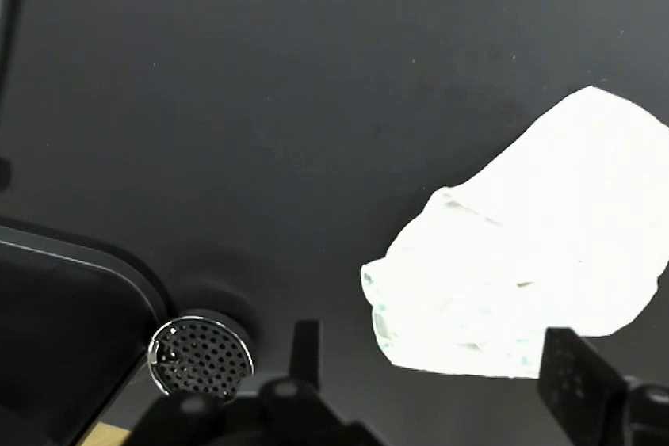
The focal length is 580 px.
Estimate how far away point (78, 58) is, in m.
0.418
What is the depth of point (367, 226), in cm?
44.7
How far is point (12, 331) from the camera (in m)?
0.395
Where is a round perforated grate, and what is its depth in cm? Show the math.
Pixel: (200, 357)
Endpoints: (148, 351), (251, 360)
Size in pixels = sqrt((251 - 148)**2 + (360 - 351)**2) = 103 px
True size ~ 8.7 cm
Depth = focal length * true size / size in pixels = 580 * 8.7 / 103 = 49.0 cm
